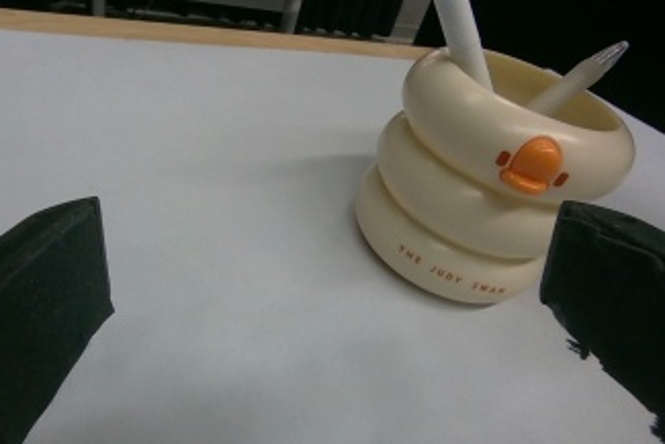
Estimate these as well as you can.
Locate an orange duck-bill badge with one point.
<530, 164>
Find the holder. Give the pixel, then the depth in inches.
<481, 189>, 7.2 inches
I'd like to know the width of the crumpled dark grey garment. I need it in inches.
No crumpled dark grey garment in this image.
